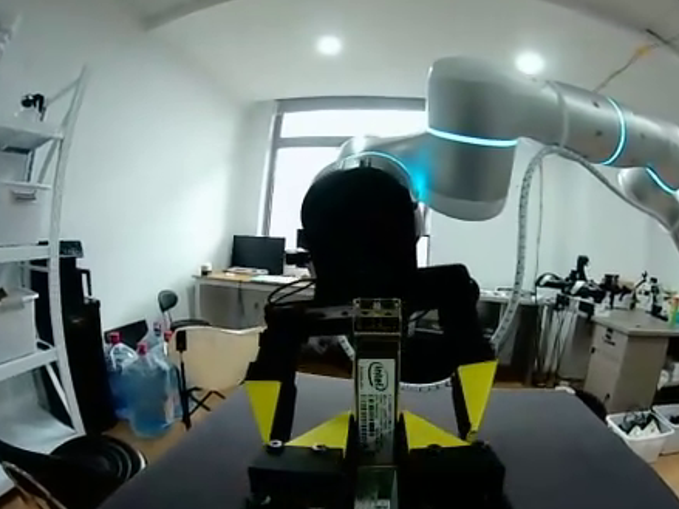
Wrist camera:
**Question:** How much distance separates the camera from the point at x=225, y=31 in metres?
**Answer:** 1.91

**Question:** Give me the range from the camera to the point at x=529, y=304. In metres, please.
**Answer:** 2.24

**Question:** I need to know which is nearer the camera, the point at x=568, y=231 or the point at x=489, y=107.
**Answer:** point at x=489, y=107

